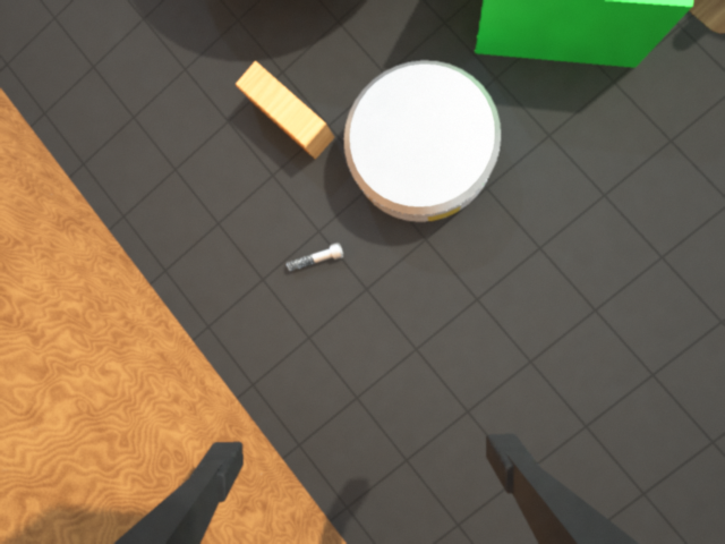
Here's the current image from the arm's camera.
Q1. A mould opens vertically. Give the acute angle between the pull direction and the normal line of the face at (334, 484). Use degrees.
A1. 0

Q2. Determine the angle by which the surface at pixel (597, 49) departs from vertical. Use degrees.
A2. 0

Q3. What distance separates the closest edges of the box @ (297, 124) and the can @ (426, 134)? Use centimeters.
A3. 1.3

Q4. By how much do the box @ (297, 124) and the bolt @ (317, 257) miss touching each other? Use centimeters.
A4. 5.5

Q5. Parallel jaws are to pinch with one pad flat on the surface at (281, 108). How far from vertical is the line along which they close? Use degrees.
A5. 0

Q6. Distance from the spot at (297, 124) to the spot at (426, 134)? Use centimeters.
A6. 7.5

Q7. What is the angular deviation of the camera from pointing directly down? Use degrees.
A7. 8

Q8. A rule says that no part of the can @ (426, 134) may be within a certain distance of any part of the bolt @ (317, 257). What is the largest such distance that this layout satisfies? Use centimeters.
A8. 3.2

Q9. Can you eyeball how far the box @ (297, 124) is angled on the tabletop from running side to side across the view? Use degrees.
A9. 43

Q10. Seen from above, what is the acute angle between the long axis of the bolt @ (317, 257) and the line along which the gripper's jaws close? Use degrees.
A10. 16

